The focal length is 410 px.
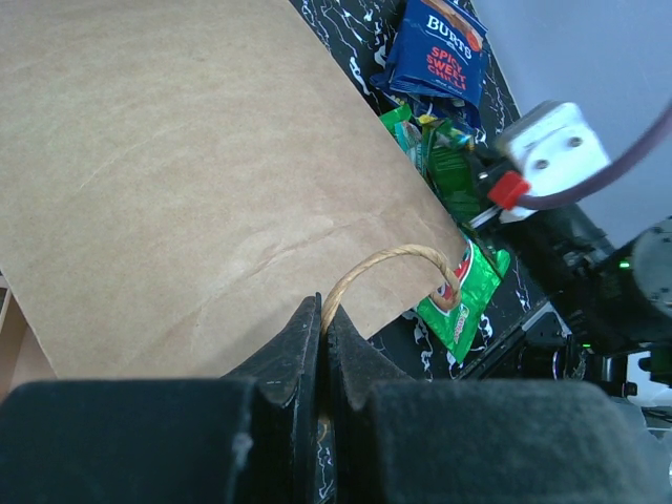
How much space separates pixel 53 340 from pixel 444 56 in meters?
0.521

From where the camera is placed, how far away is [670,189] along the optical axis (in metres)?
0.598

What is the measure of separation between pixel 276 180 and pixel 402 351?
13.20 inches

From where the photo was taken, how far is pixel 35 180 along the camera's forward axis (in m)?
0.176

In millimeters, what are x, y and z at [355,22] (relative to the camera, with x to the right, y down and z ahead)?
(35, -303, 533)

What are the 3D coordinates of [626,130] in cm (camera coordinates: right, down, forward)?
(44.4, -18.5, 60.6)

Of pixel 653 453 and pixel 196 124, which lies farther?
pixel 653 453

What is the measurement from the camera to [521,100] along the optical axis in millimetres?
690

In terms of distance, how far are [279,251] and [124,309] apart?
0.238ft

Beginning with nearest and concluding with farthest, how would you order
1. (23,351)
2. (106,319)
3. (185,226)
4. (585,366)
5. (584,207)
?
(106,319)
(185,226)
(23,351)
(585,366)
(584,207)

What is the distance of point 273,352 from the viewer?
3.67 inches

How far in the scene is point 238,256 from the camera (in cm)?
19.2

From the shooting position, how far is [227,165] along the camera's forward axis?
0.689 feet

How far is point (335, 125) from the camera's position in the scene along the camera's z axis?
0.256 metres

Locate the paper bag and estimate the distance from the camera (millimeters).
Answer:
(180,169), 199 millimeters

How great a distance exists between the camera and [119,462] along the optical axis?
29 mm

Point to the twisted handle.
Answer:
(407, 250)
